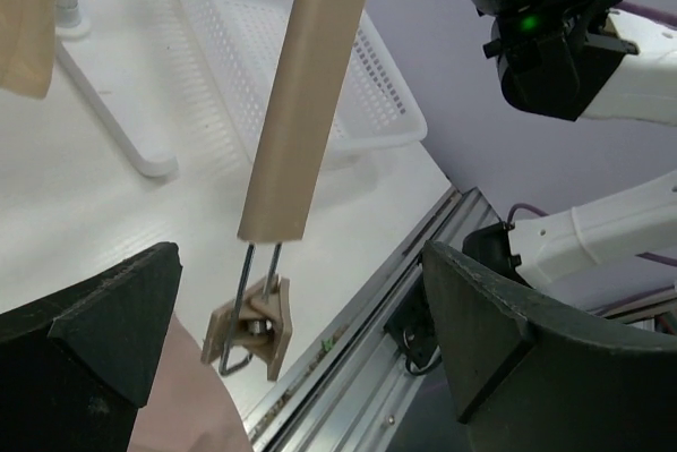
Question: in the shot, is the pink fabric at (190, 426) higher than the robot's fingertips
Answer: no

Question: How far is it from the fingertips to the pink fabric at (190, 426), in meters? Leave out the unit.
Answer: 0.274

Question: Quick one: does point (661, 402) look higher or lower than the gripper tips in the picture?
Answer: lower

